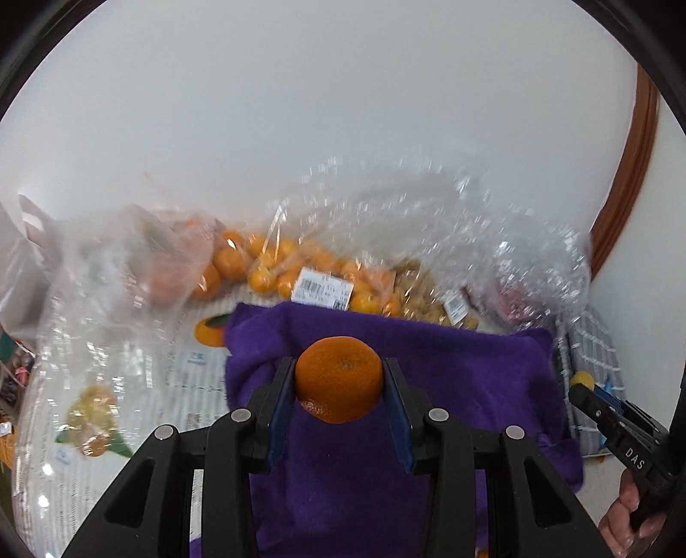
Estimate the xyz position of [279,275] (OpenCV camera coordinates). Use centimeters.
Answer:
(-6.2, -2.3, 26.9)

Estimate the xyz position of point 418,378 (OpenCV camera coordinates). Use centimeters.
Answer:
(7.7, 7.9, 24.1)

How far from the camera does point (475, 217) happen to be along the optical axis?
0.976ft

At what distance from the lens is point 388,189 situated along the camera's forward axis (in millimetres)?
285

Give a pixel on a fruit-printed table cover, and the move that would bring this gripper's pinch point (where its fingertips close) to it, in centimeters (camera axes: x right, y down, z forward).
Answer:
[188,378], offset (-12.7, 3.3, 5.8)

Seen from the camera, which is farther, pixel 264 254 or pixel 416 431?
pixel 264 254

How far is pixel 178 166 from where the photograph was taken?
0.254m

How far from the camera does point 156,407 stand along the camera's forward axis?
0.524 feet

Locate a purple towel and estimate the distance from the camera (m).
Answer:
(471, 378), 0.252 m

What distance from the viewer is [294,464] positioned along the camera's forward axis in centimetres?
16.0

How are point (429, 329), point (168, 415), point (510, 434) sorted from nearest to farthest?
point (510, 434) → point (168, 415) → point (429, 329)

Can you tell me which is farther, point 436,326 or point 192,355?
point 436,326

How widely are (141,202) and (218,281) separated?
18.3 centimetres

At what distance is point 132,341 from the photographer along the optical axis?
0.174 meters

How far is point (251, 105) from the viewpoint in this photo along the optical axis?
0.227 meters

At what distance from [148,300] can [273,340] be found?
0.115 meters

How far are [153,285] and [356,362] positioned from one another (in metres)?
0.184

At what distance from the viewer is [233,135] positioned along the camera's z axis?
246 millimetres

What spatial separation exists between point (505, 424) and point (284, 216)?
325 millimetres

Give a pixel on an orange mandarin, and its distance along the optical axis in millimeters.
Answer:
(338, 379), 102 millimeters
